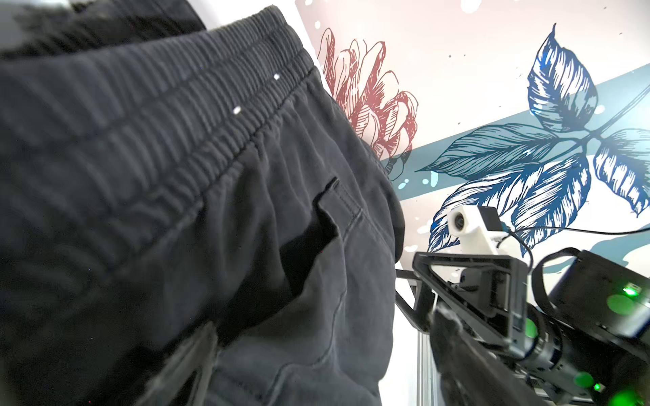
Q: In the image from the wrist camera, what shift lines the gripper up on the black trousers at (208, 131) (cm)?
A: 4 cm to the left / 7 cm up
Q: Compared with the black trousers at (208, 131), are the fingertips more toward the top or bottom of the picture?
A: bottom
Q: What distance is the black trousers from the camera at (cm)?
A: 9 cm
